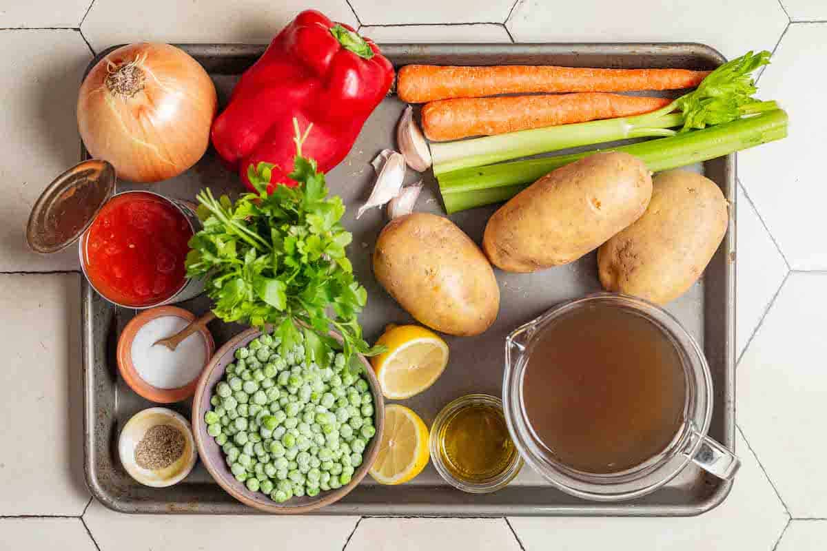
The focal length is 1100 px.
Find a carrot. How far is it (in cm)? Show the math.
Pixel: (530, 80)
Edges: (398, 82), (706, 73)
Apparent span = √((706 - 398)² + (82 - 73)²) = 308 px
True span ≈ 22.1 cm
Depth = focal length · true span / apparent span = 1100 · 22.1 / 308 = 78.9 cm
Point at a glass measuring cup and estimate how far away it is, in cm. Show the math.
Pixel: (655, 464)
Edges: (506, 370), (739, 461)
Apparent span = √((739 - 506)² + (461 - 370)²) = 250 px
True span ≈ 16.4 cm
Depth = focal length · true span / apparent span = 1100 · 16.4 / 250 = 72.2 cm
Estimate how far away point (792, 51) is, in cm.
82.3
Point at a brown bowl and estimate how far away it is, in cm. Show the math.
Pixel: (218, 454)
Edges: (193, 404), (361, 479)
Apparent span = √((361 - 193)² + (479 - 404)²) = 184 px
True span ≈ 12.4 cm
Depth = focal length · true span / apparent span = 1100 · 12.4 / 184 = 74.1 cm
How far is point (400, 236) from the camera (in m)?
0.742
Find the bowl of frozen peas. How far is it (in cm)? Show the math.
Pixel: (286, 423)
Edges: (195, 393), (375, 452)
Apparent span = √((375 - 195)² + (452 - 393)²) = 189 px
True span ≈ 12.8 cm
Depth = focal length · true span / apparent span = 1100 · 12.8 / 189 = 74.5 cm
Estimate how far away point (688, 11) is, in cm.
81.6
